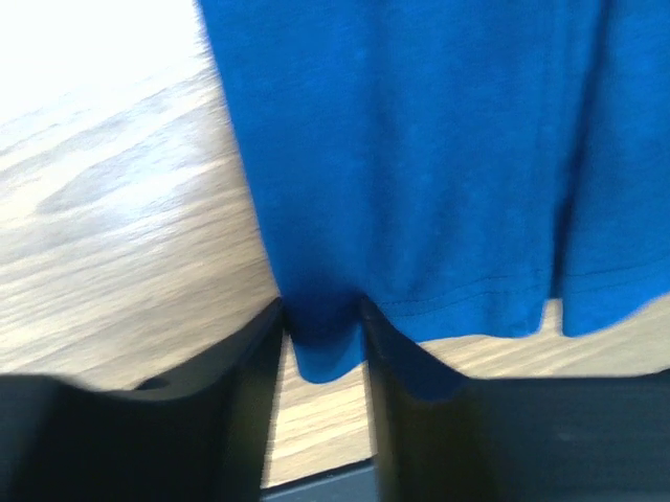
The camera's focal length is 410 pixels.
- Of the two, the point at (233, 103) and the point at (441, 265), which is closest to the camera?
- The point at (233, 103)
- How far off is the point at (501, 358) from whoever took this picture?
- Approximately 18.5cm
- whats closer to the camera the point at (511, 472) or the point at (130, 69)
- The point at (511, 472)
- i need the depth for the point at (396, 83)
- Approximately 10.9cm
